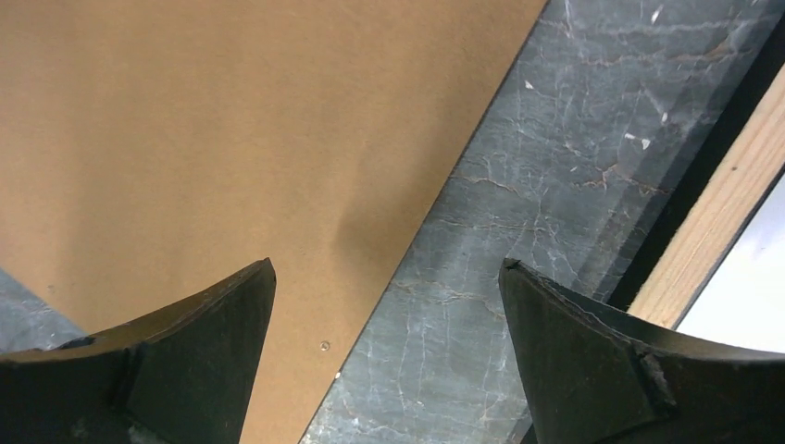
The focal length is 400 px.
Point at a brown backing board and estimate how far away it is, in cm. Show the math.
Position in the image: (753, 161)
Endpoints: (705, 188), (747, 216)
Size in pixels = √((747 - 705)² + (216 - 188)²) = 50 px
Real size ≈ 1.5 cm
Distance = focal length × real size / size in pixels = 400 × 1.5 / 50 = 12.0 cm
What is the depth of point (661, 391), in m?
0.061
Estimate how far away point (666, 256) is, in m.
0.133
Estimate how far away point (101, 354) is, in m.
0.063
